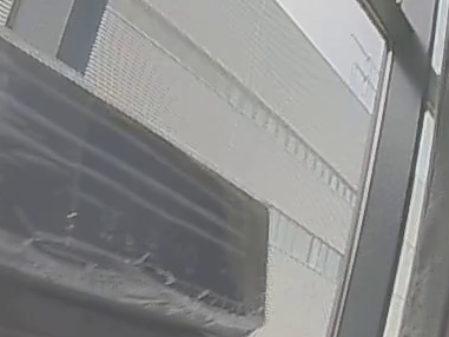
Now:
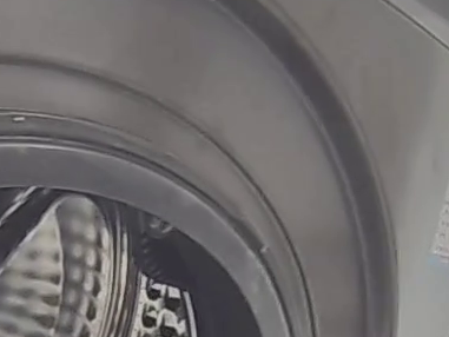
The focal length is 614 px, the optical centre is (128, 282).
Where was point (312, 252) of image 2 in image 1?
out of view
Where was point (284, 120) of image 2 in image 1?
out of view
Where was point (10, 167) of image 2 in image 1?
out of view
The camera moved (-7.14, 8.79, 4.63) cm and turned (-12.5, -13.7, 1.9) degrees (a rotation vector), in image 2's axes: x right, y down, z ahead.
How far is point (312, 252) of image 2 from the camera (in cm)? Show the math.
Same point in image 1: out of view, so can't triangulate
Estimated depth ≈ 27.5 cm
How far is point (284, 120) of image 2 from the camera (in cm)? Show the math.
Same point in image 1: out of view, so can't triangulate
Estimated depth ≈ 23.8 cm
